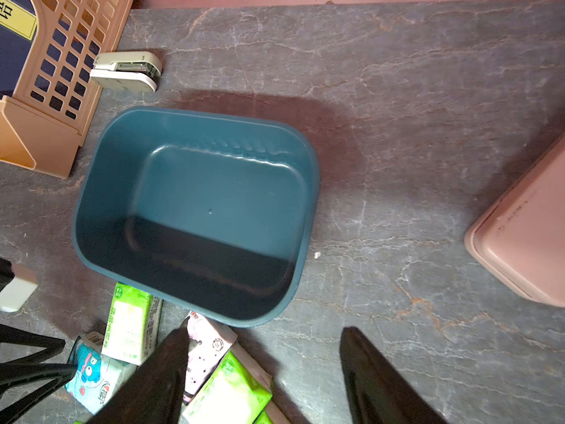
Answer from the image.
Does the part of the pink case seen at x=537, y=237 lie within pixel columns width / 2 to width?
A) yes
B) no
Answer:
A)
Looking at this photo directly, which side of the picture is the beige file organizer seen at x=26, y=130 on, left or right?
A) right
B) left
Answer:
B)
